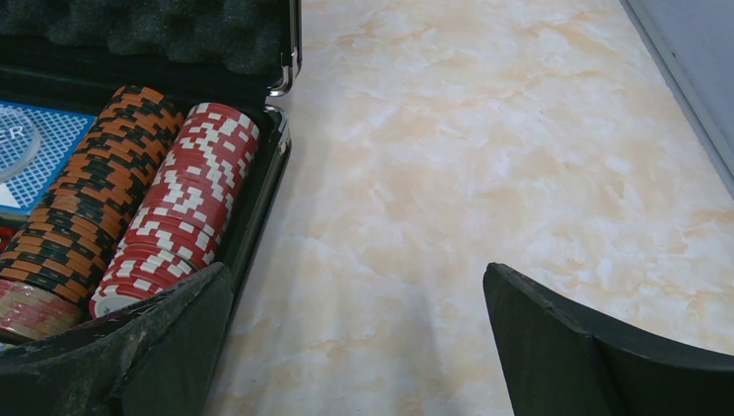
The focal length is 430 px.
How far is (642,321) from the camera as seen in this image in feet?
0.703

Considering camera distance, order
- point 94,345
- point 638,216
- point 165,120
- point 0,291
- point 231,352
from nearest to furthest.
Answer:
point 94,345
point 0,291
point 231,352
point 165,120
point 638,216

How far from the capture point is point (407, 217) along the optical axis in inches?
9.48

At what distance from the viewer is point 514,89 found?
303mm

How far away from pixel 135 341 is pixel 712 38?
18.08 inches

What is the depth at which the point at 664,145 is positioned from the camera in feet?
0.923

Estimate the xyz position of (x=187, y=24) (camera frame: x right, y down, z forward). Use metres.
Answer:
(-0.094, -0.096, 0.224)

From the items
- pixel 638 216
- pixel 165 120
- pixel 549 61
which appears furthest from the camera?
pixel 549 61

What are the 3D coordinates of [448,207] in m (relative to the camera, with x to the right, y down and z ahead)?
(0.047, -0.001, 0.247)

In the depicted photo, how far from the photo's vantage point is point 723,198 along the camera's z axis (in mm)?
260

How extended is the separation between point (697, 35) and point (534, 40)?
0.520 feet

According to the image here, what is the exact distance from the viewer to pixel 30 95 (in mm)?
235

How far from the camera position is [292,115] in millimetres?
278

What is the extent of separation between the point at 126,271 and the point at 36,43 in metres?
0.164

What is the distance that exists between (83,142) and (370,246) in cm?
14.8

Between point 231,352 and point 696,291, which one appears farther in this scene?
point 696,291

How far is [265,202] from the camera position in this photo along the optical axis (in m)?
0.217

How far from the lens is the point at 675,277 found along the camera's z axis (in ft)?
0.751

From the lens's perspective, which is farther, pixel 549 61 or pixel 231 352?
pixel 549 61

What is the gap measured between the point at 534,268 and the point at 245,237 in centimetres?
15.1

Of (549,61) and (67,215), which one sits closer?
(67,215)

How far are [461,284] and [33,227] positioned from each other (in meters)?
0.195

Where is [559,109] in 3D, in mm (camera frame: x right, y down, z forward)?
(134, -69, 295)
